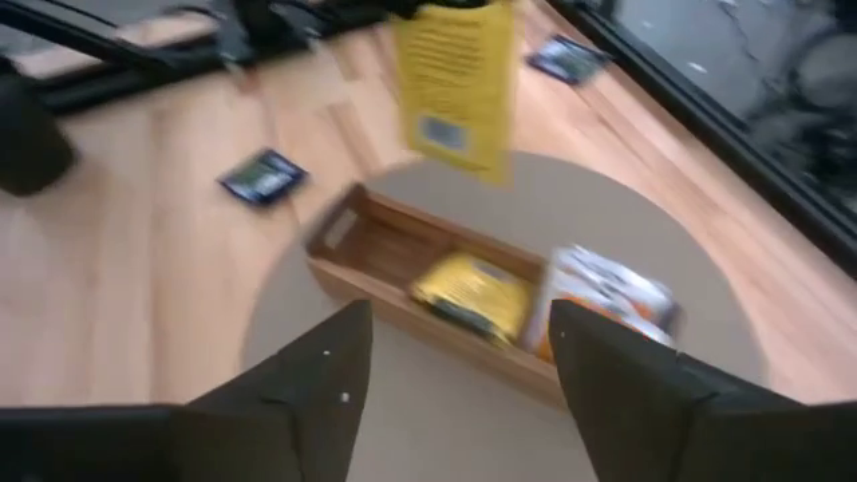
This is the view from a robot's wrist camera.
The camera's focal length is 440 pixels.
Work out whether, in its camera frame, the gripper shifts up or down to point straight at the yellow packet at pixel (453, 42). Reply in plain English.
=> Up, toward the yellow packet at pixel (453, 42).
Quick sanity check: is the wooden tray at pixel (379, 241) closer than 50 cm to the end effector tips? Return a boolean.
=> true
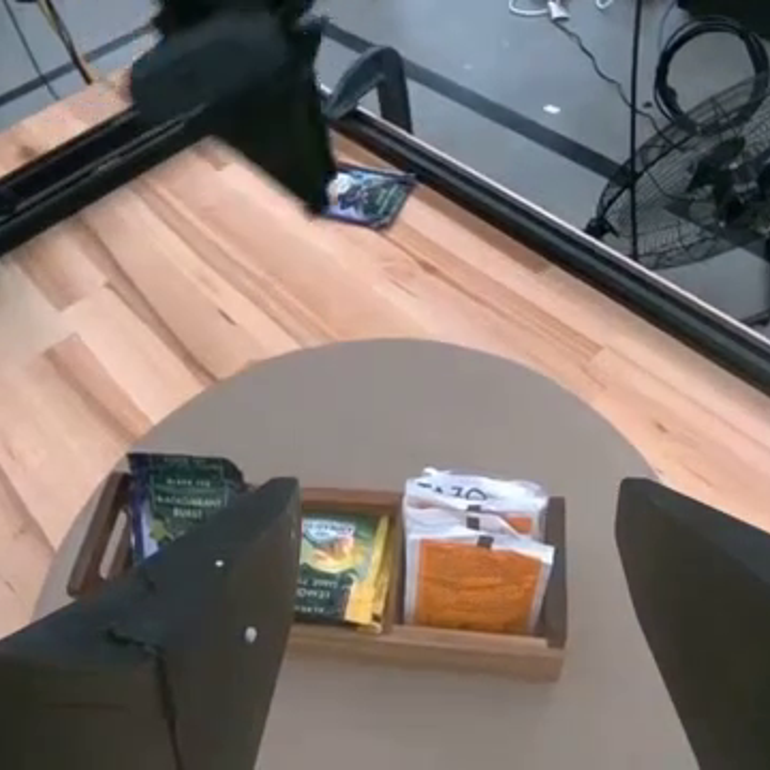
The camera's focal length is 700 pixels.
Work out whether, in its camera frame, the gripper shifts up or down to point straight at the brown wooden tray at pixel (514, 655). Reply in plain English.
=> Down, toward the brown wooden tray at pixel (514, 655).
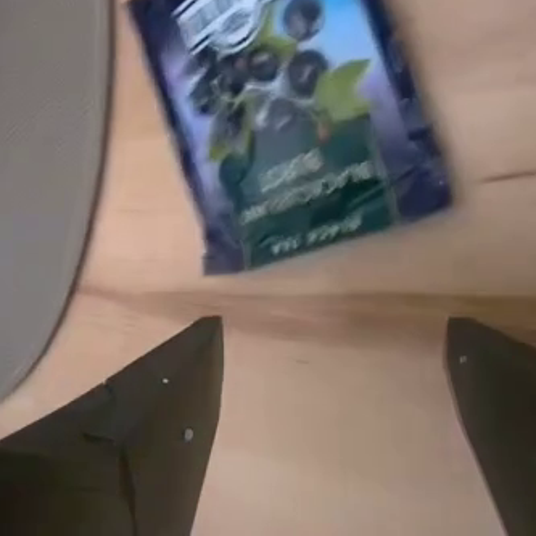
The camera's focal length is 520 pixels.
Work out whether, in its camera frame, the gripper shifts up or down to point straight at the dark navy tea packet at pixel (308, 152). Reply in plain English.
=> Up, toward the dark navy tea packet at pixel (308, 152).
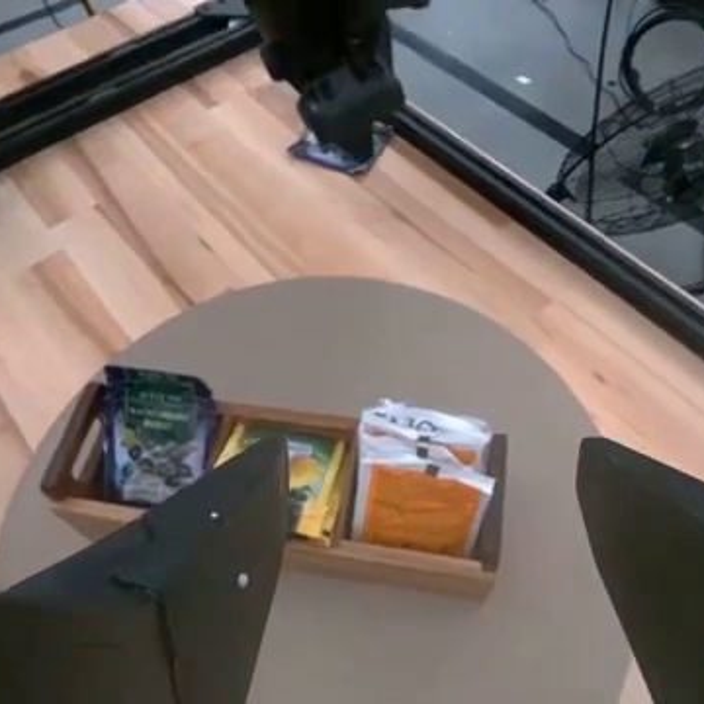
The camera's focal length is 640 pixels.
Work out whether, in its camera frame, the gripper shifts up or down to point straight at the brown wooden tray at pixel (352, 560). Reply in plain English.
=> Down, toward the brown wooden tray at pixel (352, 560).
